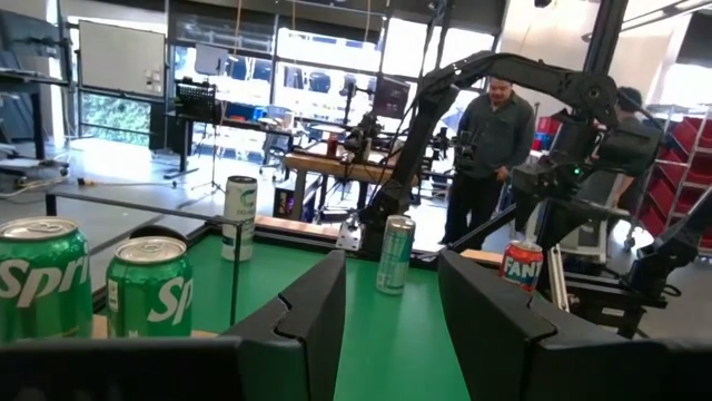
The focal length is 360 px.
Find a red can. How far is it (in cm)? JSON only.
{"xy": [523, 261], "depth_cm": 66.1}
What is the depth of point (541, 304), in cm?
7.1
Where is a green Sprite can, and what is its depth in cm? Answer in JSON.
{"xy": [149, 273], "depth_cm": 28.5}
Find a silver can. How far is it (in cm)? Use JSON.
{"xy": [398, 235], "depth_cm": 64.2}
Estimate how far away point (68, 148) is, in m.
3.873
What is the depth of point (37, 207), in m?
2.816
